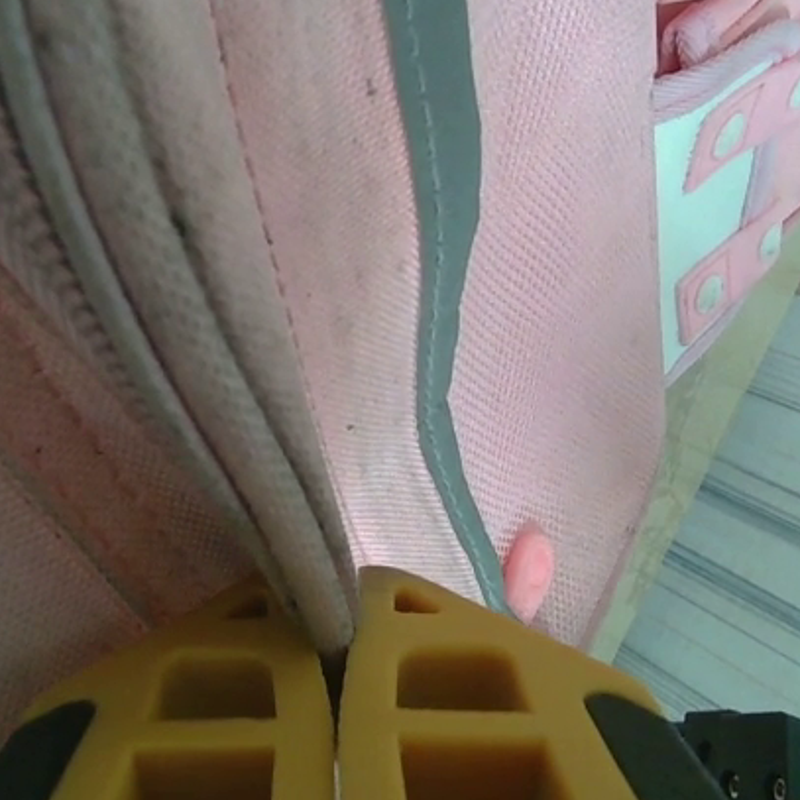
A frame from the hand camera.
lateral correction for the bag @ (492, 254): right
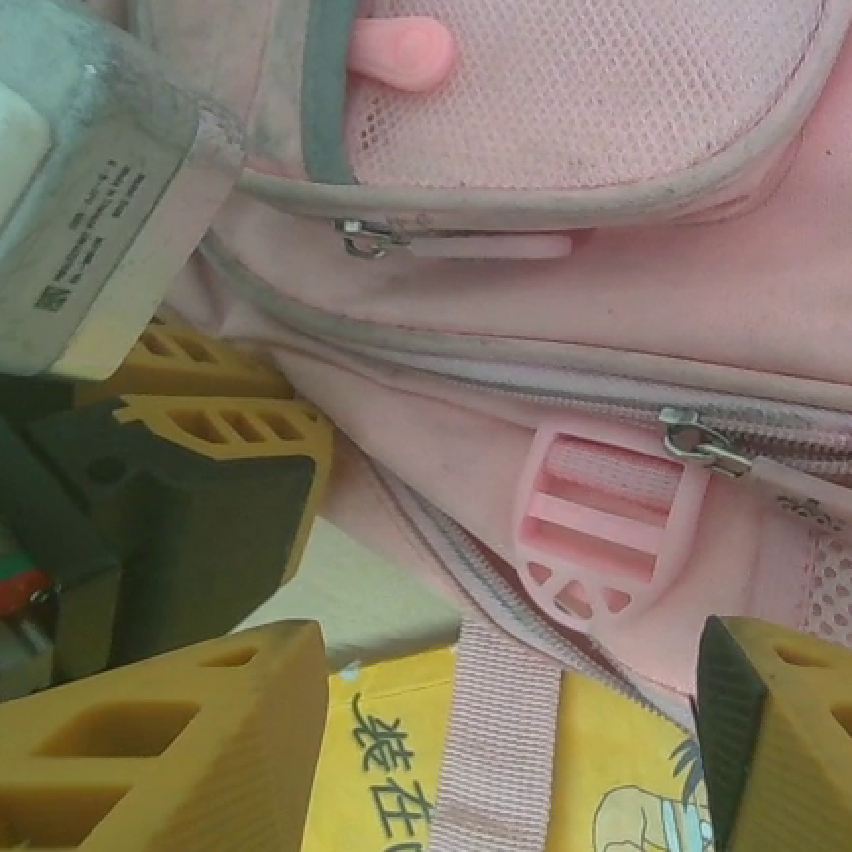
lateral correction for the pink buckle: right
